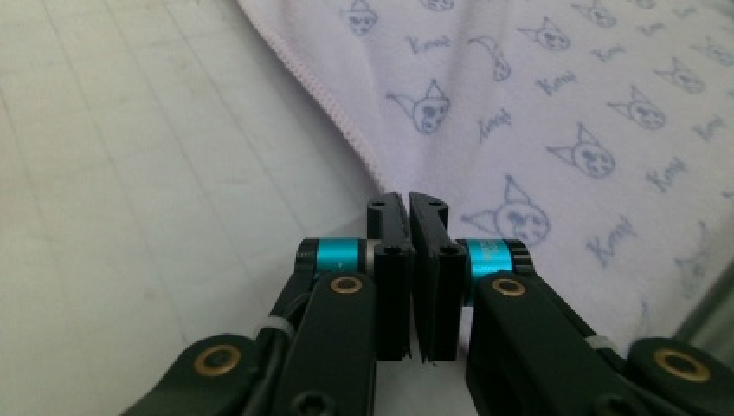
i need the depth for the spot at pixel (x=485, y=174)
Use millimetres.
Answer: Roughly 134 millimetres
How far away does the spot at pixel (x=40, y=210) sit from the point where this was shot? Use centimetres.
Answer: Roughly 10.1 centimetres
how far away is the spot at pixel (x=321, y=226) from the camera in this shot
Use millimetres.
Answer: Roughly 117 millimetres
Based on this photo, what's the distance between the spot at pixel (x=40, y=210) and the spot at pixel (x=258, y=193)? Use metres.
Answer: Roughly 0.057 metres
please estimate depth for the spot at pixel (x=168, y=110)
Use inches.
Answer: Roughly 5.0 inches
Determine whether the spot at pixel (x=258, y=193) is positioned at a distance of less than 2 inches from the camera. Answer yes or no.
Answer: No
